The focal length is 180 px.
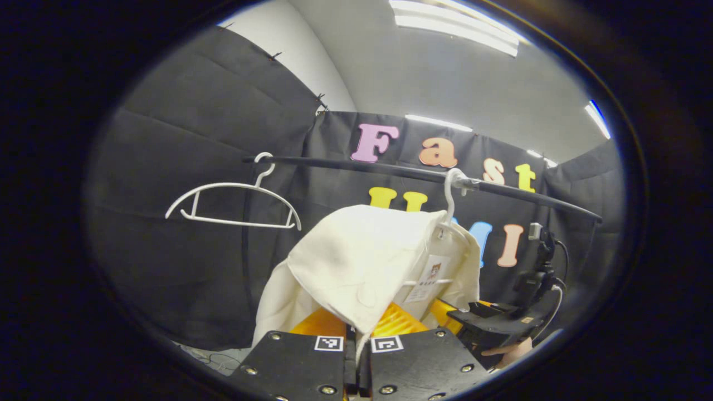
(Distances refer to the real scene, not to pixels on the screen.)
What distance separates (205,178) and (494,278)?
167.6 centimetres

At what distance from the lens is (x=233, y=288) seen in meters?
0.72

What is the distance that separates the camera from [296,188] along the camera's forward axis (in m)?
1.09

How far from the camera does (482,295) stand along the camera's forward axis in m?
0.76

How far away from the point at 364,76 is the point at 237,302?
3149 mm

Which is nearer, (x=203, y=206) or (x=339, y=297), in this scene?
(x=339, y=297)

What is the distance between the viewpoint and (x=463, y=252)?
271 mm

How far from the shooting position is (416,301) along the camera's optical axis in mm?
242

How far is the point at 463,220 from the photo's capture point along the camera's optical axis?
0.90 meters

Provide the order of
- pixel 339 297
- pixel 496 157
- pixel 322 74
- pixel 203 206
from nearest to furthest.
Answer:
pixel 339 297
pixel 203 206
pixel 496 157
pixel 322 74

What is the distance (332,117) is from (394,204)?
90.0cm

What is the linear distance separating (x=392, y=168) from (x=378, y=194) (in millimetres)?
765

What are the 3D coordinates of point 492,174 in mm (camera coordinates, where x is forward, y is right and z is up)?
(906, 896, 211)

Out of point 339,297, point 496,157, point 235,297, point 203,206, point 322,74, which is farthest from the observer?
point 322,74

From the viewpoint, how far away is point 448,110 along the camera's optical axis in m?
2.22

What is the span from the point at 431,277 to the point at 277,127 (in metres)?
1.12

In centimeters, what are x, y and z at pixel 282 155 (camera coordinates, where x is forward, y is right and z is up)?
(102.9, -46.7, 34.6)

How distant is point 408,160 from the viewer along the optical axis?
3.498ft

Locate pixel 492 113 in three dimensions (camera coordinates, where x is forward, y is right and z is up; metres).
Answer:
(1.740, 2.043, 1.516)

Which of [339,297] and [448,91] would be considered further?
[448,91]

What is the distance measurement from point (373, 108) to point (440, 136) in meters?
2.41

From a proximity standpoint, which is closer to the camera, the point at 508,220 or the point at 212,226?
the point at 212,226

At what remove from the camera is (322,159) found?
1.059 feet
